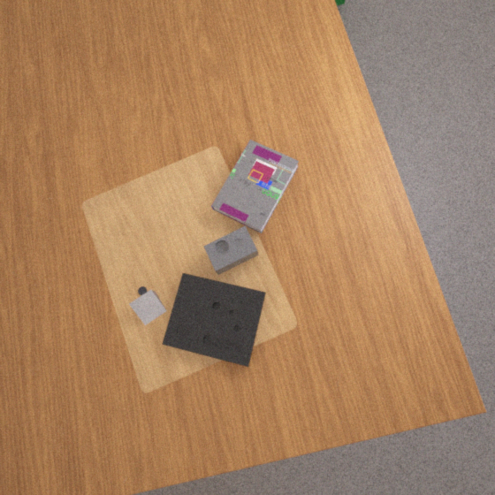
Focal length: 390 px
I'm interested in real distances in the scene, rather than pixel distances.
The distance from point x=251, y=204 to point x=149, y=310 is 31.5 centimetres.
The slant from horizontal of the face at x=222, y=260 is 0 degrees.
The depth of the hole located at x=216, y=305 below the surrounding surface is 1.2 centimetres.
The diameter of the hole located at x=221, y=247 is 3.0 centimetres.
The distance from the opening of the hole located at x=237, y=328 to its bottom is 0.9 centimetres.
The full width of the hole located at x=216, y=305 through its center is 1.6 centimetres.
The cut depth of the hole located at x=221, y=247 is 0.8 centimetres.
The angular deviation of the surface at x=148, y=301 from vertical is 60 degrees.
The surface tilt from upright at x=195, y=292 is 90 degrees.
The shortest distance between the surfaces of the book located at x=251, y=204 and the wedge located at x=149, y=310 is 22.2 centimetres.
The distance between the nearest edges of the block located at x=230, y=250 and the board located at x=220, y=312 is 1.5 centimetres.
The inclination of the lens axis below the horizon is 74 degrees.
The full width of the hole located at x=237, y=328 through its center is 1.4 centimetres.
